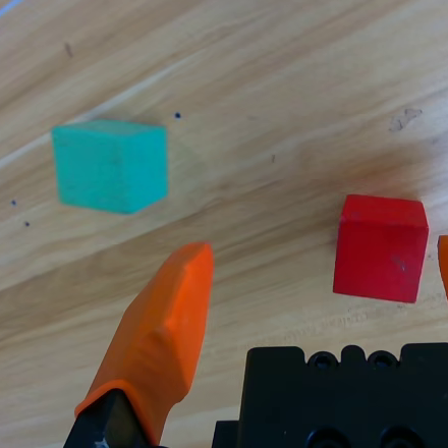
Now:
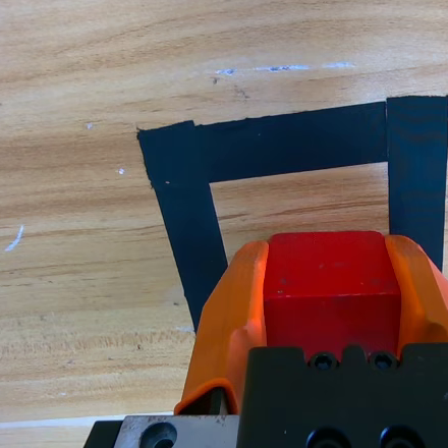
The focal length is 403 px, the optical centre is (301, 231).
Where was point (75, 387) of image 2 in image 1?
out of view
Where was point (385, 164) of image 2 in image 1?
out of view
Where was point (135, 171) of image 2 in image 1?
out of view
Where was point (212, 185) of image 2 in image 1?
out of view
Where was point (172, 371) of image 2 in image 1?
out of view
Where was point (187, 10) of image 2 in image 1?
out of view
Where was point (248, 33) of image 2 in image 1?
out of view
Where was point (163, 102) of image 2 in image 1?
out of view
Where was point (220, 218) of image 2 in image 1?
out of view
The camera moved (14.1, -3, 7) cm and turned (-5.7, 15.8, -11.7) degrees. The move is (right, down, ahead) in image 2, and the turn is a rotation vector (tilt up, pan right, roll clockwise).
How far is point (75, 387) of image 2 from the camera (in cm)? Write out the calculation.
Same point in image 1: out of view, so can't triangulate
Depth by eye ≈ 18.4 cm
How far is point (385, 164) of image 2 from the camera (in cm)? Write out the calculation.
Same point in image 1: out of view, so can't triangulate
Depth by eye ≈ 13.7 cm
